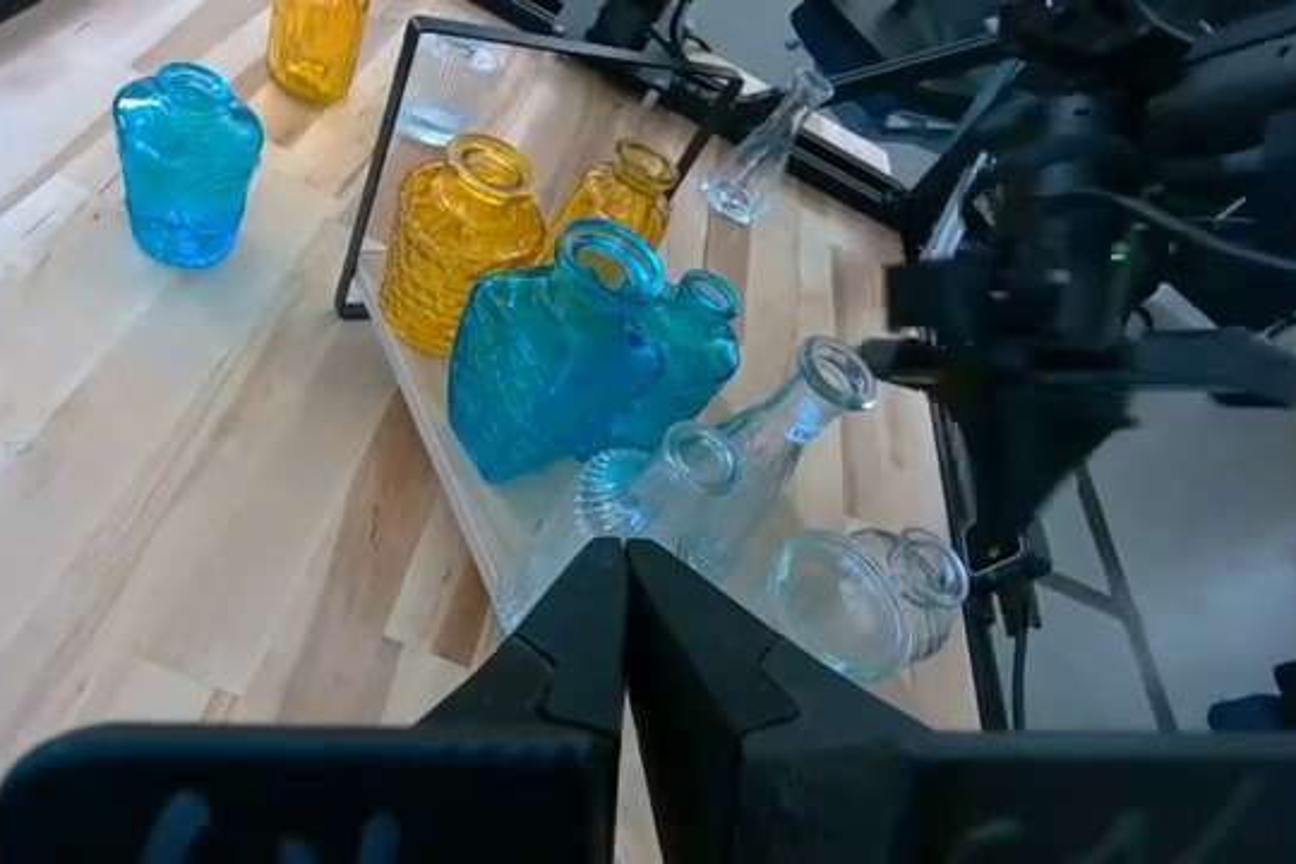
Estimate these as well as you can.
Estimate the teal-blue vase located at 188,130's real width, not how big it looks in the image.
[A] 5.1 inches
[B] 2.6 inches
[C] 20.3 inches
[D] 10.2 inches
[B]
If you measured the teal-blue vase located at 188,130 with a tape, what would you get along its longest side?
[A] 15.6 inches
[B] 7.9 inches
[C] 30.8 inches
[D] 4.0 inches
[D]
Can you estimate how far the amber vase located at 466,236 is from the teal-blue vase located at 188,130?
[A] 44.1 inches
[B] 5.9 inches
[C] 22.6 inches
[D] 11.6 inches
[B]
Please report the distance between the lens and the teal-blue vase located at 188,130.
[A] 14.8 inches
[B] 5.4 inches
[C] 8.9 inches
[A]
